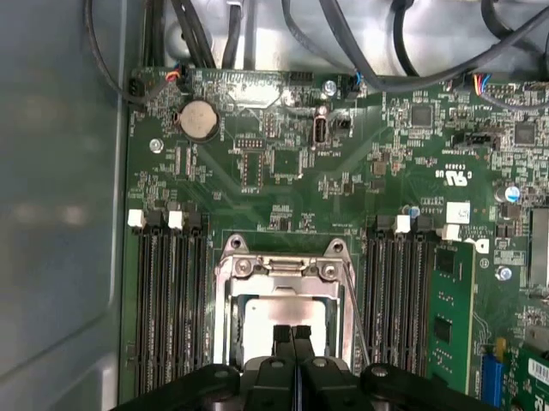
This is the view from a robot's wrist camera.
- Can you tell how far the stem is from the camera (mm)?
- I don't see a stem.
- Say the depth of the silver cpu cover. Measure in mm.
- Approximately 181 millimetres.
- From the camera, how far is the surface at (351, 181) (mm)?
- Somewhere near 188 millimetres.
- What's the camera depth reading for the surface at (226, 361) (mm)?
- Its depth is about 184 millimetres.
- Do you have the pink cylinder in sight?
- No
